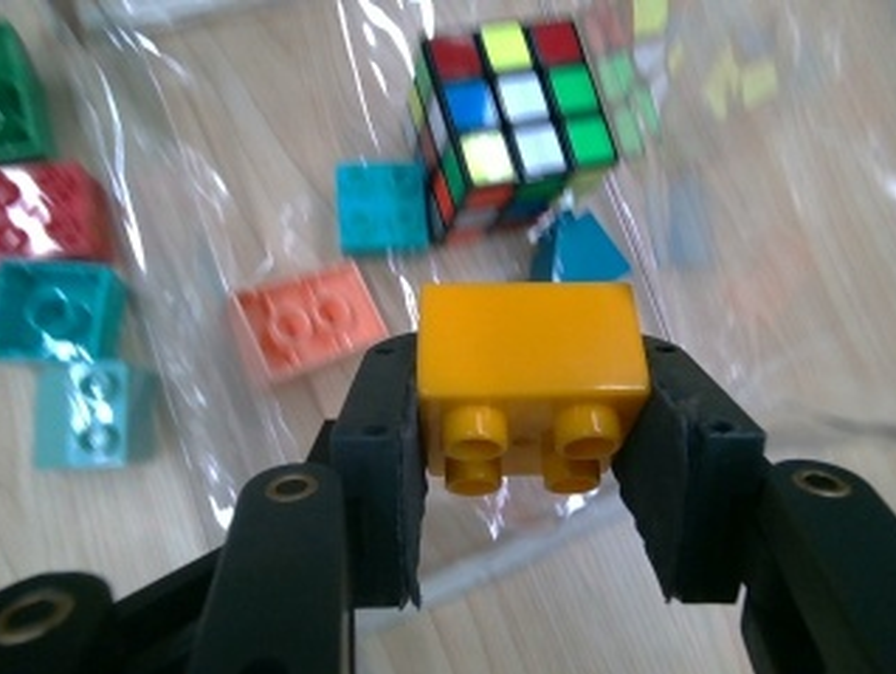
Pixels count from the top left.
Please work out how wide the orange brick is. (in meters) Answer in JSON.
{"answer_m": 0.030}
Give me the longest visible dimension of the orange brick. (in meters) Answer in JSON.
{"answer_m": 0.046}
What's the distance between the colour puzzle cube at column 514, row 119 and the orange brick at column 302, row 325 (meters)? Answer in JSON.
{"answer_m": 0.097}
